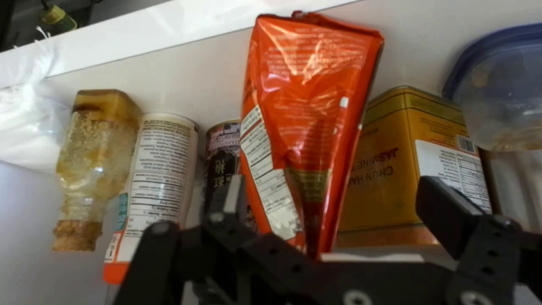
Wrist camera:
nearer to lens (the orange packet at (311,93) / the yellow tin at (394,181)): the orange packet
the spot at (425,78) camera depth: 8 inches
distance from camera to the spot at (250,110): 7 inches
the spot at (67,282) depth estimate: 13 inches
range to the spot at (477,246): 4 inches
